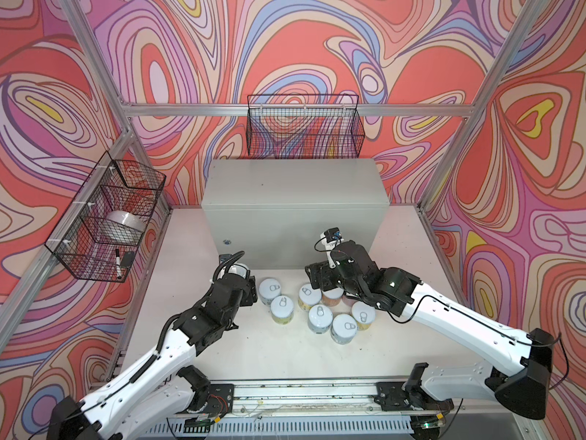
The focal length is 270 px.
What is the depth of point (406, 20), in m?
0.76
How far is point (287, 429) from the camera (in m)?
0.71
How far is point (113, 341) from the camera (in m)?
0.88
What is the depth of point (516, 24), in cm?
74.9
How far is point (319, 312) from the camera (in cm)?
85.2
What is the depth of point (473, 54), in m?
0.82
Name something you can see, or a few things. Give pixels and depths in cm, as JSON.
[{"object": "white tape roll", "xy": [123, 225], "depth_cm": 71.3}, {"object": "aluminium base rail", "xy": [273, 409], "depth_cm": 73.1}]
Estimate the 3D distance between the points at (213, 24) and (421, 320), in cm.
91.9
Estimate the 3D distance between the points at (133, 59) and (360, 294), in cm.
92.8
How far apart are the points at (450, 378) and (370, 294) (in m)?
0.27
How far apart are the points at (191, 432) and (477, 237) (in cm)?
108.0
